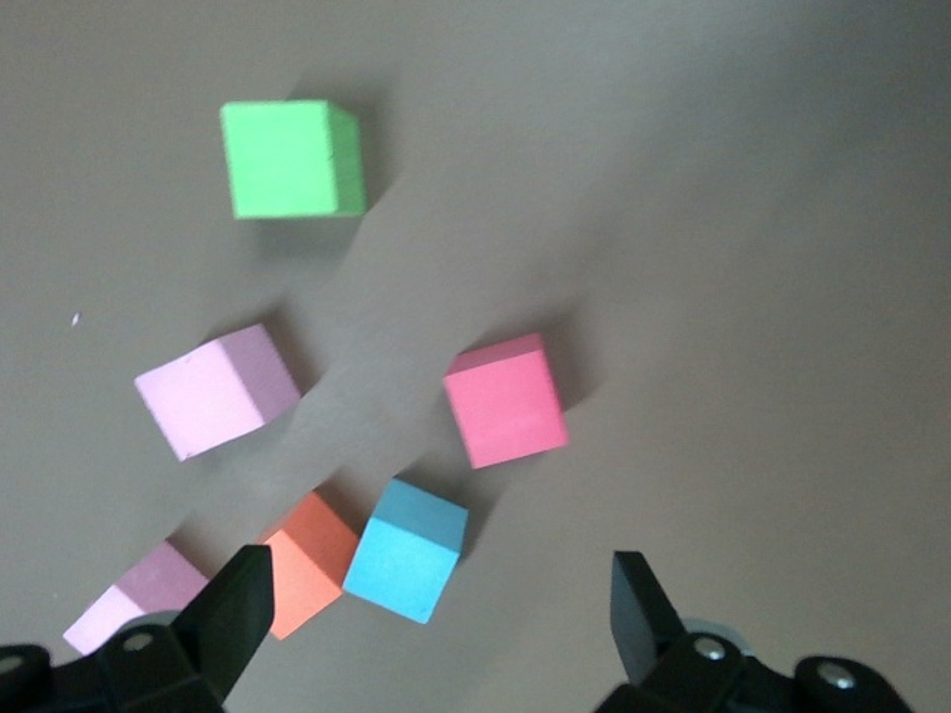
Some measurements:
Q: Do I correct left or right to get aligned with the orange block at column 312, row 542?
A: left
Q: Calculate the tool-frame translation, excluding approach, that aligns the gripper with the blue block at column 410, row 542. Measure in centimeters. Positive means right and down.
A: [-3.4, +6.9]
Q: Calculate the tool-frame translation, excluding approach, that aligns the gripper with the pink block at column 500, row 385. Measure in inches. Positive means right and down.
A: [+0.8, -1.3]
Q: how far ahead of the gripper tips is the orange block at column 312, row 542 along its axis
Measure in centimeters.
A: 22.2
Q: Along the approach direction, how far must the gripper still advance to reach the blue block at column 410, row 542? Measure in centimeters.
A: 19.5
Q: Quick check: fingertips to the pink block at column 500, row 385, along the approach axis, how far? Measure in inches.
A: 7.0
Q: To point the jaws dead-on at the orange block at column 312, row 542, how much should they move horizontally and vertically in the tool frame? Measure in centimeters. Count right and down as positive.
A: [-10.4, +8.1]
